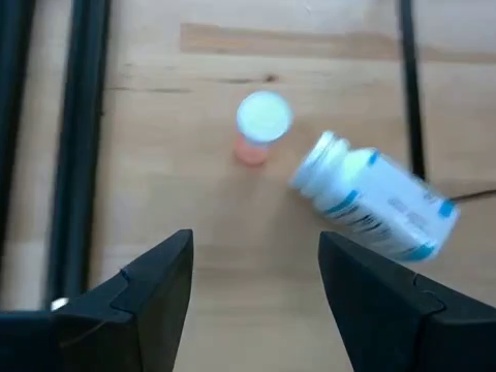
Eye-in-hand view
**Question:** How wide do my fingers need to spread to hold the white cap at (265, 112) in centimetres? Leave out the unit.
**Answer:** 2.8

**Question:** Give the depth of the white-capped medicine bottle at (391, 213) relative to the camera. Report lengths in centimetres. Leave out the unit.
**Answer:** 17.2

